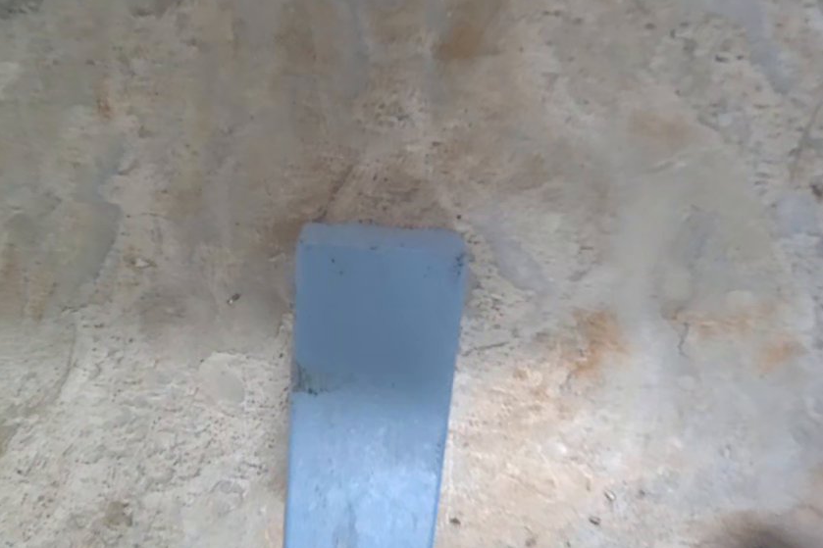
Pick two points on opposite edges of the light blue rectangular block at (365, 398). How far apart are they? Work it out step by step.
True size ≈ 2.7 cm
Edges: (290, 394), (450, 403)
Size in the image = √((450 − 290)² + (403 − 394)²) = 160 px
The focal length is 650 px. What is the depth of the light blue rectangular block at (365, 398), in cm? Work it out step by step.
Depth = focal length × true size / size in the image = 650 × 2.7 / 160 = 11.0 cm
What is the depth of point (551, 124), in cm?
10.8
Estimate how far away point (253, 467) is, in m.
0.131
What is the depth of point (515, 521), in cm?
13.0
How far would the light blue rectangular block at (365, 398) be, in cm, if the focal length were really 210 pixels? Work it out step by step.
Depth = focal length × true size / size in the image = 210 × 2.7 / 160 = 3.5 cm
